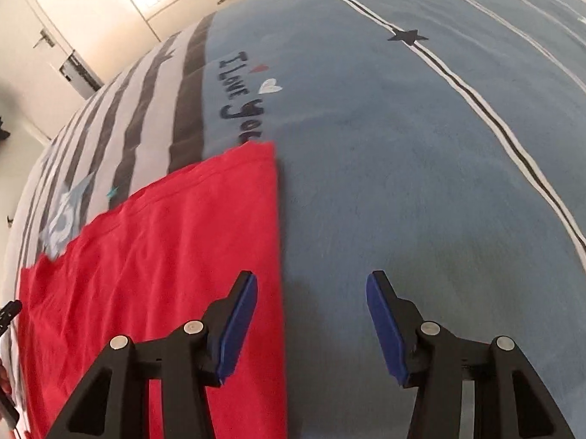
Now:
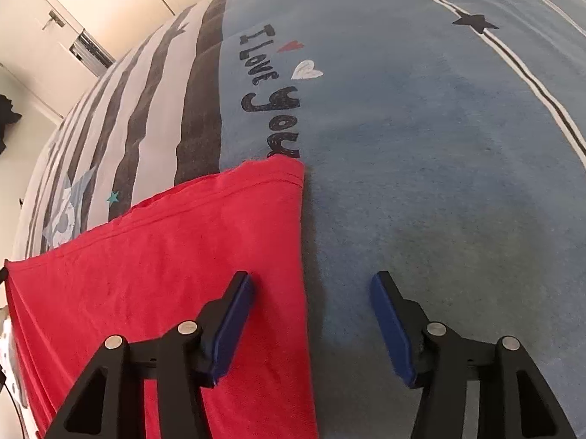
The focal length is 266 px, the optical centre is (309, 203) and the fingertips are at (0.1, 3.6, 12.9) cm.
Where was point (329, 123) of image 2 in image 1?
[285, 123]
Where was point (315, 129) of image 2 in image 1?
[276, 127]
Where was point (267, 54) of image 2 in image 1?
[240, 75]
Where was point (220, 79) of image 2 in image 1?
[203, 95]
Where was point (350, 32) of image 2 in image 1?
[306, 55]
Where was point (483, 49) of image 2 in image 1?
[412, 58]
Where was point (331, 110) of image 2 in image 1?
[287, 113]
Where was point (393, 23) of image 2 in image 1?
[340, 45]
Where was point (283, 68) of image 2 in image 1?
[252, 86]
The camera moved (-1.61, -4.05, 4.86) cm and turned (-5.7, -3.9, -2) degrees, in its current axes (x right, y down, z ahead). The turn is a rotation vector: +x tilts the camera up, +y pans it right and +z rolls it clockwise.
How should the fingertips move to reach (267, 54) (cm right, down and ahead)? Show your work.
Match in image 1: (240, 75)
Lens distortion: large, but it has little effect on this depth
Without the rotation = (240, 75) rotated by (5.7, 3.9, 2) degrees = (261, 41)
Parallax in y = 41 - 54 = -13 px
Pixels from centre = 41 - 203 = -162 px
Depth = (focal length * move down - pixels from centre * move ahead) / parallax = (266 * (-4.05) - (-162) * 4.86) / (-13) = (-1077.3 - (-787.32)) / (-13) = -289.98 / (-13) = 22.3 cm
Right of the camera ≈ -4.0 cm
Down from the camera ≈ -14.3 cm
From the fingertips = (right, down, depth) - fingertips = (-4.0, -14.3, 22.3) - (0.1, 3.6, 12.9) = (-4.1, -17.9, 9.4) cm
Is that point where the fingertips would close? no
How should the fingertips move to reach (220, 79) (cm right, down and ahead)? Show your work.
Match in image 1: (203, 95)
Lens distortion: large, but it has little effect on this depth
Without the rotation = (203, 95) rotated by (5.7, 3.9, 2) degrees = (223, 62)
Parallax in y = 62 - 79 = -17 px
Pixels from centre = 62 - 203 = -141 px
Depth = (focal length * move down - pixels from centre * move ahead) / parallax = (266 * (-4.05) - (-141) * 4.86) / (-17) = (-1077.3 - (-685.26)) / (-17) = -392.04 / (-17) = 23.1 cm
Right of the camera ≈ -8.8 cm
Down from the camera ≈ -12.3 cm
From the fingertips = (right, down, depth) - fingertips = (-8.8, -12.3, 23.1) - (0.1, 3.6, 12.9) = (-8.9, -15.9, 10.2) cm
Is that point where the fingertips would close? no
